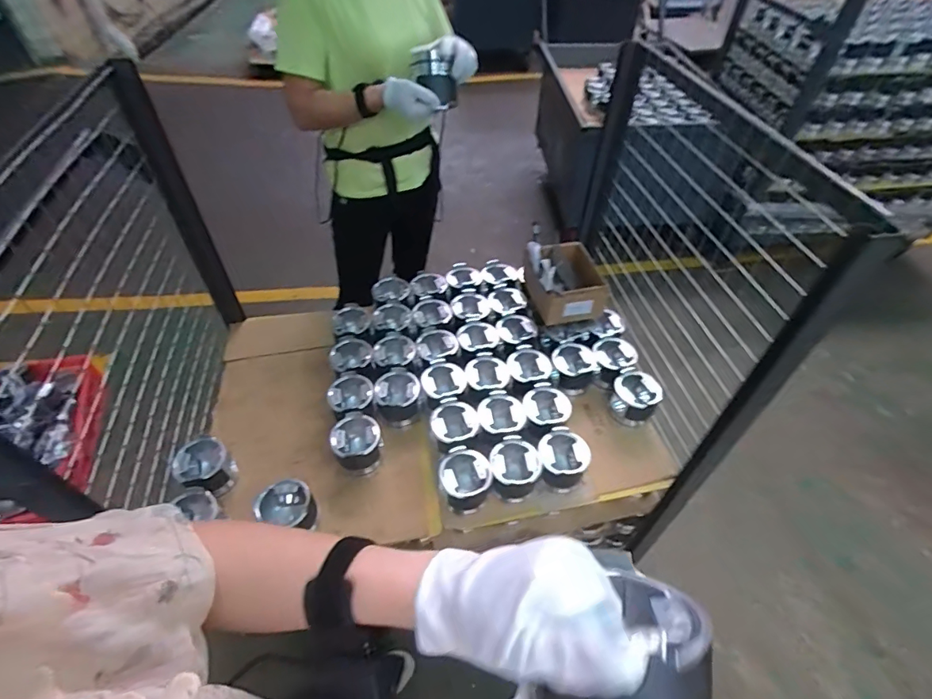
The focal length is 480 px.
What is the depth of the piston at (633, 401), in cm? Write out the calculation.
Edges: (635, 369), (635, 425)
Physical size ≈ 12.6 cm
Apparent size = 425 - 369 = 56 px
Depth = focal length · physical size / apparent size = 480 · 12.6 / 56 = 108.0 cm
